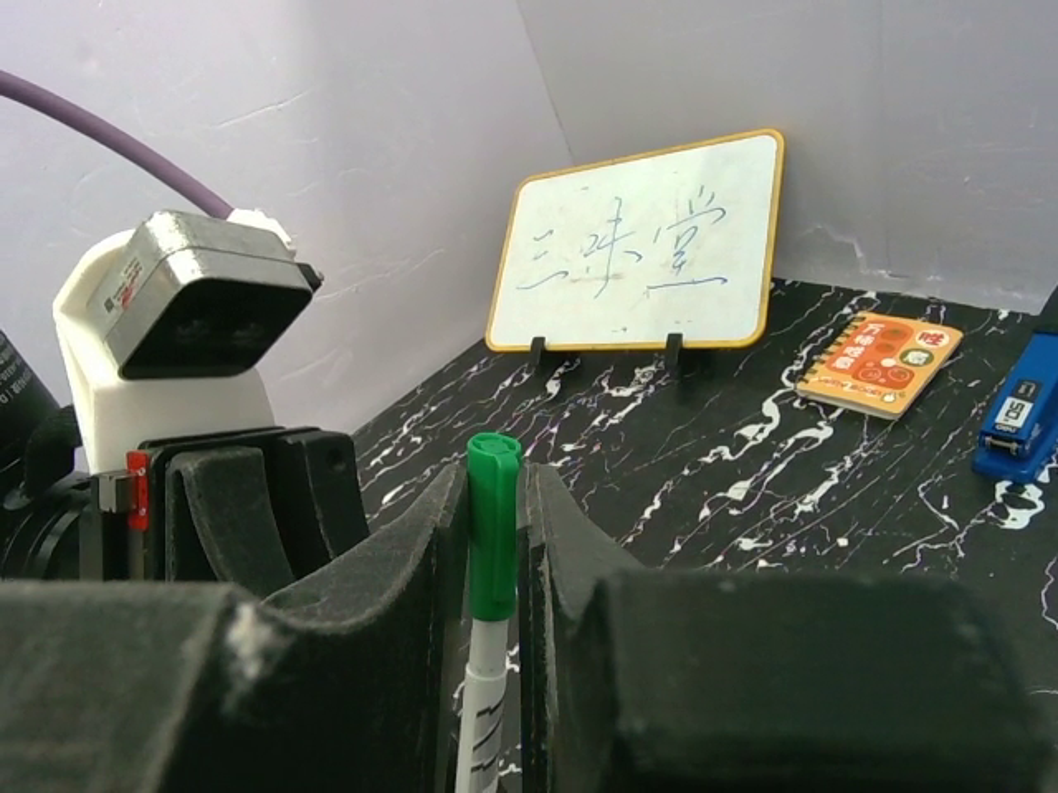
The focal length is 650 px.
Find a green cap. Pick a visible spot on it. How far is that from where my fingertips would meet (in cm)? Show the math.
Where the fingertips would meet: at (494, 476), depth ~ 14.9 cm
Green cap: at (493, 455), depth ~ 14.2 cm
Ahead = object depth - fingertip depth = 14.2 - 14.9 = -0.7 cm
Right of the fingertips ~ 0.0 cm
Down from the fingertips ~ -0.5 cm
Total distance = sqrt(ahead**2 + right**2 + down**2) = sqrt((-0.7)**2 + 0.0**2 + (-0.5)**2) = 0.9 cm
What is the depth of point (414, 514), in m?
0.107
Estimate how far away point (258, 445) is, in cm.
18.8
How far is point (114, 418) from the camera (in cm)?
16.5
